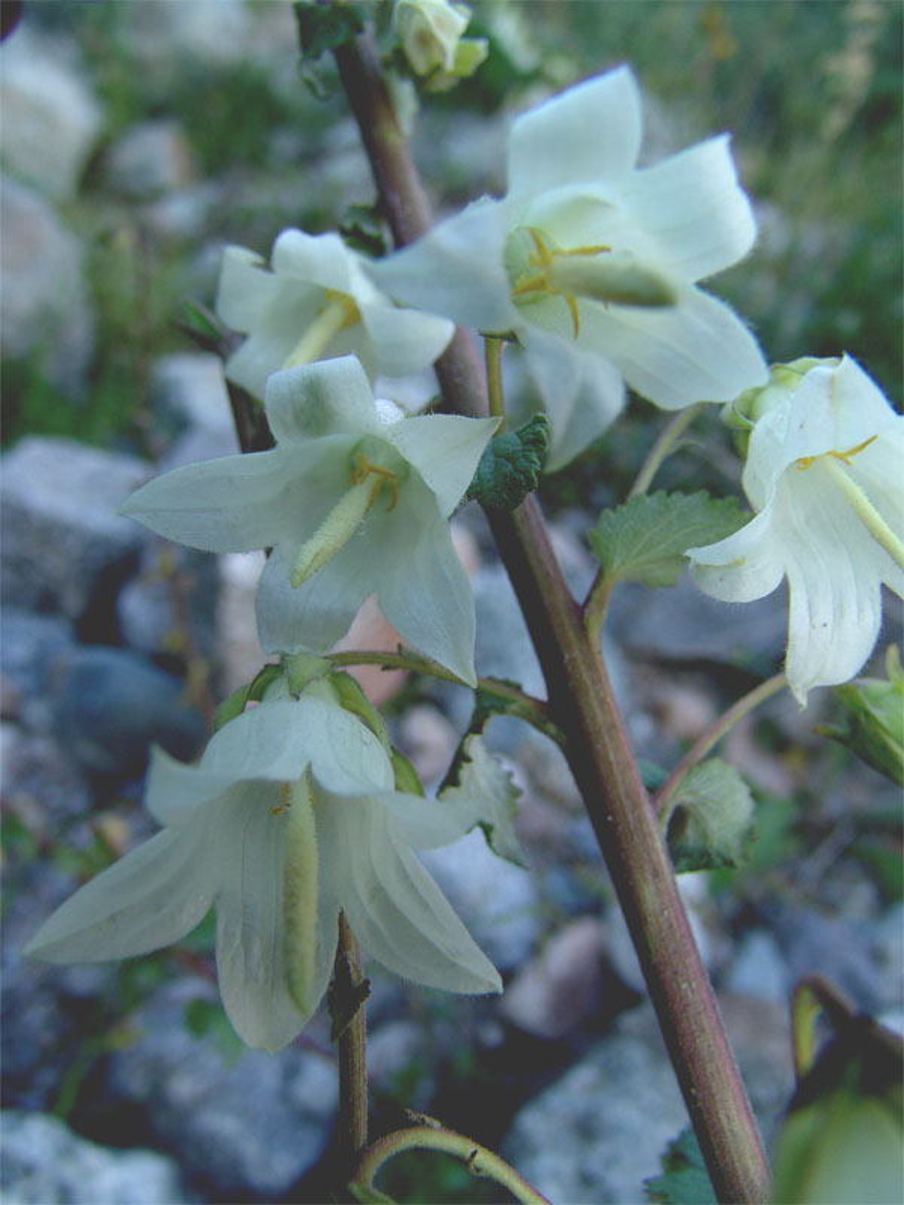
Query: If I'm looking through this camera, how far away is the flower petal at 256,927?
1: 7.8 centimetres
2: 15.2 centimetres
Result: 2
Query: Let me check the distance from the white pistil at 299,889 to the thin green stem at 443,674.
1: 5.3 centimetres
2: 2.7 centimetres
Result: 2
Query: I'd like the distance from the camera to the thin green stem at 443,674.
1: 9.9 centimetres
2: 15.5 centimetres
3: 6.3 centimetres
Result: 2
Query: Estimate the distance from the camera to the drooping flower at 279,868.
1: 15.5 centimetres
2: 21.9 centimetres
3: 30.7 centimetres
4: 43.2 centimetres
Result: 1
